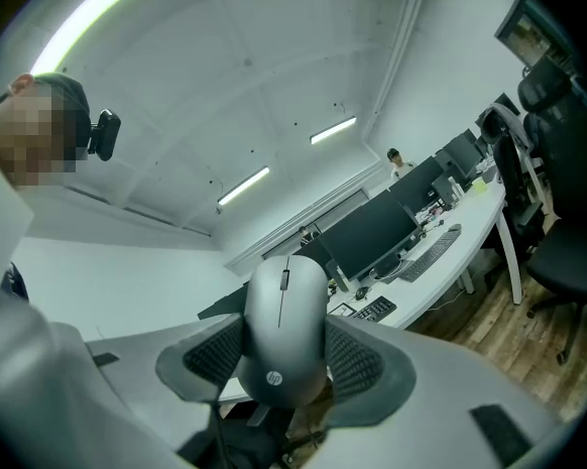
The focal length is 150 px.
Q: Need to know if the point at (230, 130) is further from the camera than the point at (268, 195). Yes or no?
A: No
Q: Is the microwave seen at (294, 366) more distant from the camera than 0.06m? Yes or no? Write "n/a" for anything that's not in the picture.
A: n/a
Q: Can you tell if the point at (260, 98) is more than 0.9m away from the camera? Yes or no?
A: Yes
